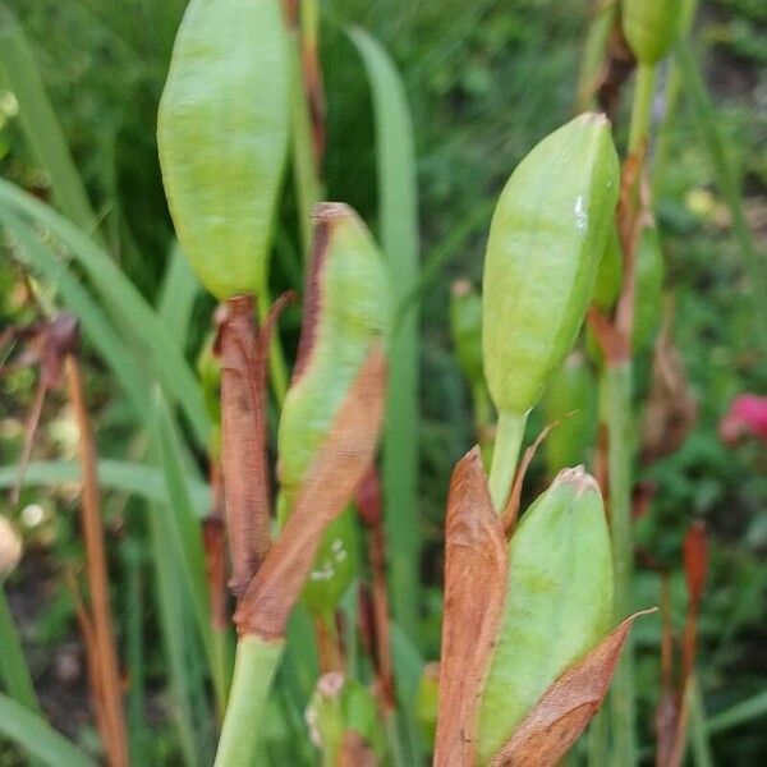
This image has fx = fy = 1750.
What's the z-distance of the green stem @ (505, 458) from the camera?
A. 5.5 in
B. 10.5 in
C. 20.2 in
B
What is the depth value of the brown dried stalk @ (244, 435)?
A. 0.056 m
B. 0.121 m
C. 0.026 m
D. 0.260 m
D
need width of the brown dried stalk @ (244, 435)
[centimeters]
0.6 cm.
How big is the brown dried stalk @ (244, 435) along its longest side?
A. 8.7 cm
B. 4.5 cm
B
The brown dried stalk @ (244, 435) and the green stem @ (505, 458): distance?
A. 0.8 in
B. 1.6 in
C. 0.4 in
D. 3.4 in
B
